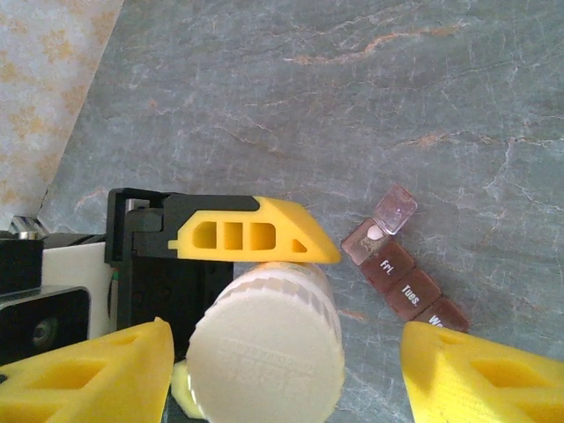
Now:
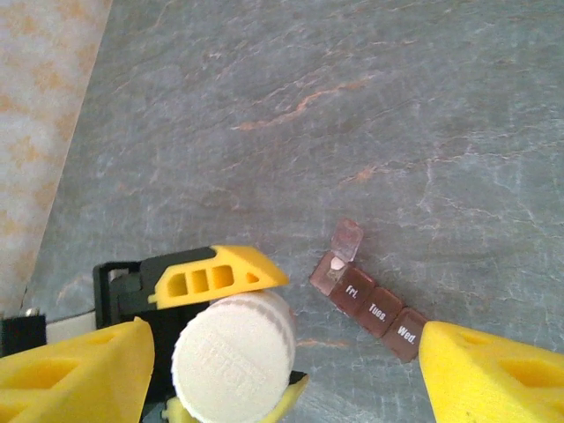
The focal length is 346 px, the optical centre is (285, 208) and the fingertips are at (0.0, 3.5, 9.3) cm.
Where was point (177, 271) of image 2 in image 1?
[207, 219]
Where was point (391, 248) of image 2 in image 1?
[441, 229]
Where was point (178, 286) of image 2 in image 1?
[206, 237]
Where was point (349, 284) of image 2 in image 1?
[385, 258]
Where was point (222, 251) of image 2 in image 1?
[266, 206]
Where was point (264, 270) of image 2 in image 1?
[315, 241]
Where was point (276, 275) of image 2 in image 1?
[328, 249]
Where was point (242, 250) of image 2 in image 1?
[291, 209]
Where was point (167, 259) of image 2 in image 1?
[197, 201]
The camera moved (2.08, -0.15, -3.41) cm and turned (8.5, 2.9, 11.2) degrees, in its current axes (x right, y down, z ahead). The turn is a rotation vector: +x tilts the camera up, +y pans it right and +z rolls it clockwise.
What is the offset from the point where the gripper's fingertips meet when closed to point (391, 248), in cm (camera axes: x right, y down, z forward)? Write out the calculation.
In image 1: (441, 229)
Lens distortion: small
Without the rotation = (441, 229) rotated by (-8.5, -2.9, -11.2) degrees = (428, 251)
Parallax in x = 428 - 391 = 37 px
Pixels from centre = 428 - 285 = 143 px
Depth = (focal length * move right - pixels from centre * move ahead) / parallax = (346 * 2.08 - 143 * (-3.41)) / 37 = (719.68 - (-487.63)) / 37 = 1207.31 / 37 = 32.6 cm
Right of the camera = (x - centre x) * depth / focal length = (391 - 285) * 32.6 / 346 = 10.0 cm
Down from the camera = (y - centre y) * depth / focal length = (248 - 208) * 32.6 / 346 = 3.8 cm
Offset = (right, down, depth) - fingertips = (10.0, 3.8, 32.6) - (0.0, 3.5, 9.3) = (10.0, 0.3, 23.3) cm
Would closing now pinch that exact spot? no
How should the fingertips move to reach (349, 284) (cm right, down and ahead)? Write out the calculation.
In image 1: (385, 258)
Lens distortion: small
Without the rotation = (385, 258) rotated by (-8.5, -2.9, -11.2) degrees = (382, 291)
Parallax in x = 382 - 349 = 33 px
Pixels from centre = 382 - 285 = 97 px
Depth = (focal length * move right - pixels from centre * move ahead) / parallax = (346 * 2.08 - 97 * (-3.41)) / 33 = (719.68 - (-330.77)) / 33 = 1050.45 / 33 = 31.8 cm
Right of the camera = (x - centre x) * depth / focal length = (349 - 285) * 31.8 / 346 = 5.9 cm
Down from the camera = (y - centre y) * depth / focal length = (284 - 208) * 31.8 / 346 = 7.0 cm
Offset = (right, down, depth) - fingertips = (5.9, 7.0, 31.8) - (0.0, 3.5, 9.3) = (5.9, 3.5, 22.5) cm
Would closing now pinch that exact spot? no
